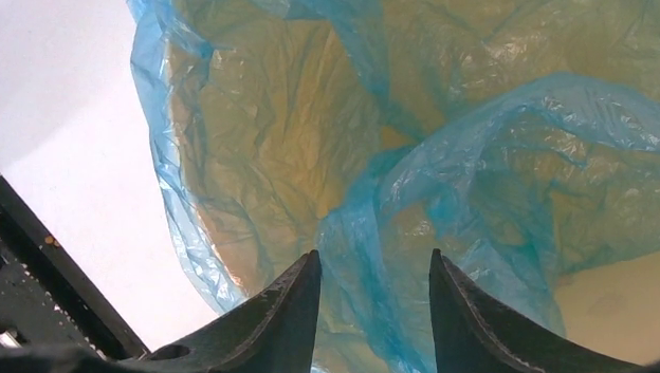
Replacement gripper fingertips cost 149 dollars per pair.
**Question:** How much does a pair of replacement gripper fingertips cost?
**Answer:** 149 dollars

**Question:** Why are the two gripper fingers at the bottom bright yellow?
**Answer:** They aren't yellow; they're black.

**Question:** Which sits in front relative to the camera, the spot at (453, 62) or the spot at (160, 82)?
**Answer:** the spot at (160, 82)

**Question:** Would the bag @ (391, 222) be more than 0.08m from the camera in this shot? True or false?
**Answer:** true

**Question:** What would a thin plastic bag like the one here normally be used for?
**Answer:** It is normally used for holding or carrying things, such as shopping or rubbish.

**Question:** Depth-wise, the spot at (586, 338) or the spot at (554, 353): which comes first?
**Answer:** the spot at (554, 353)

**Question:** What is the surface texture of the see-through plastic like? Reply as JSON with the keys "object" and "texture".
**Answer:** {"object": "see-through plastic", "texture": "crinkled"}

**Question:** depth of the spot at (150, 178)
**Answer:** 0.395m

